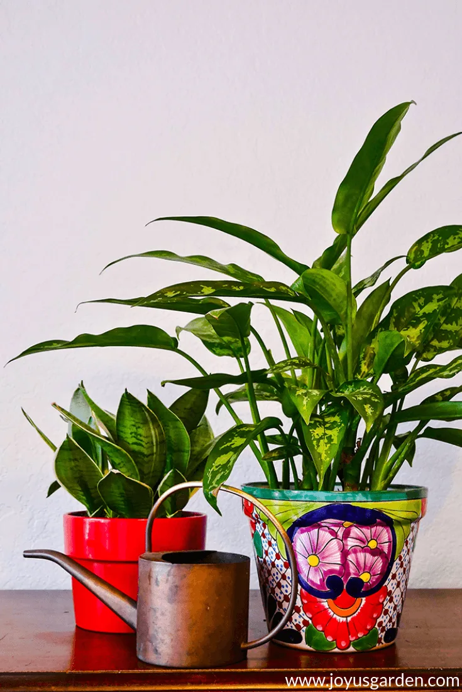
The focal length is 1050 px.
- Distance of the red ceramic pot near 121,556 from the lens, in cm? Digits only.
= 127.2
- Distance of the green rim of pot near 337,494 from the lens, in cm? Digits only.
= 117.7
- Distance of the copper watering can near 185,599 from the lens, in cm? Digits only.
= 113.7
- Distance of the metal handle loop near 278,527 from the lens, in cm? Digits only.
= 117.0
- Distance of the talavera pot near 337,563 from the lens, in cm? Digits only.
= 117.8
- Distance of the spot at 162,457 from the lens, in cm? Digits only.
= 132.9
